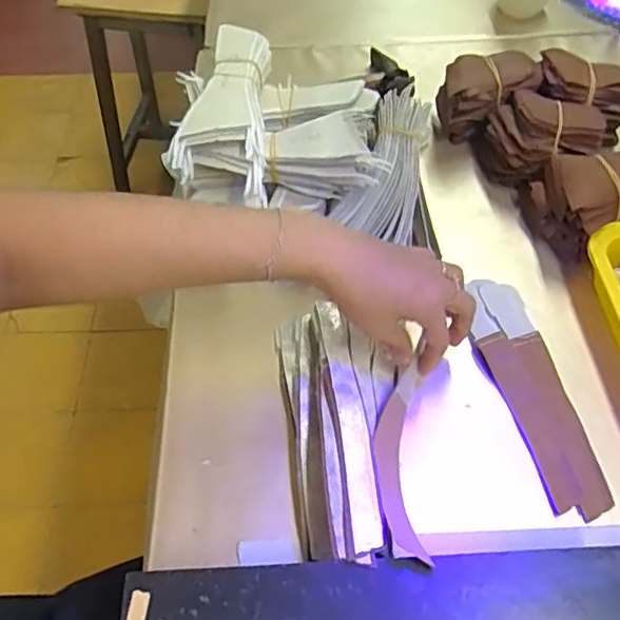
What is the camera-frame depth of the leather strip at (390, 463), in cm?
41.2
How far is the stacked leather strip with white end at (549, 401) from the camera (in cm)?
46.6
